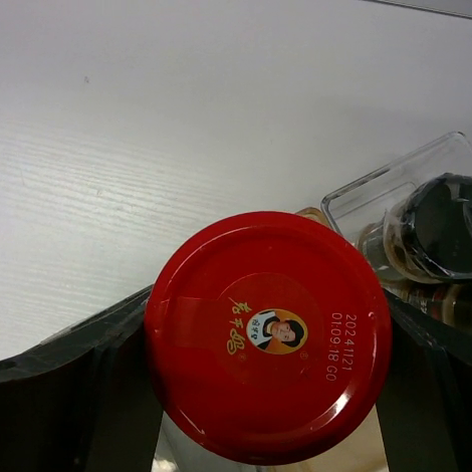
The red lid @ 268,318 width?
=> Around 6.4 cm, I'd say.
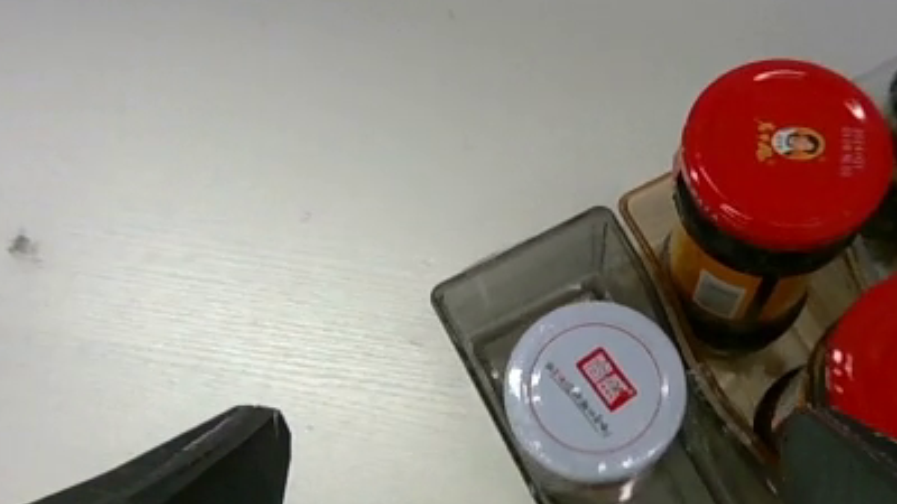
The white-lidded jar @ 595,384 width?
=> Around 6.0 cm, I'd say.
